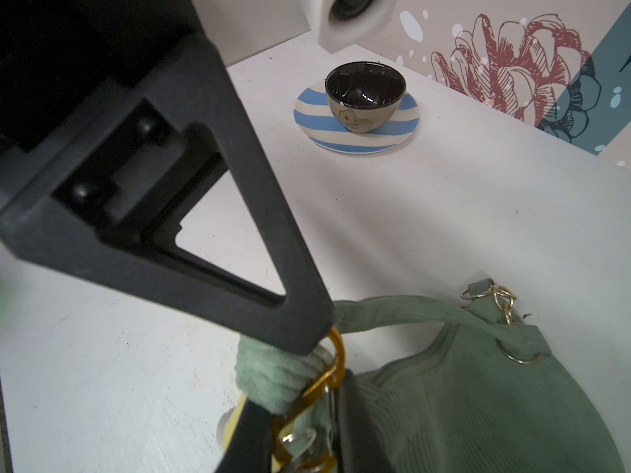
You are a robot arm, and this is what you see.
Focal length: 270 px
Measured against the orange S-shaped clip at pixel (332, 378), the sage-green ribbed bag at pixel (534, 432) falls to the right in the image.
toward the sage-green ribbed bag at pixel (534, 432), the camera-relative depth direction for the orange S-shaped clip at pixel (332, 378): farther
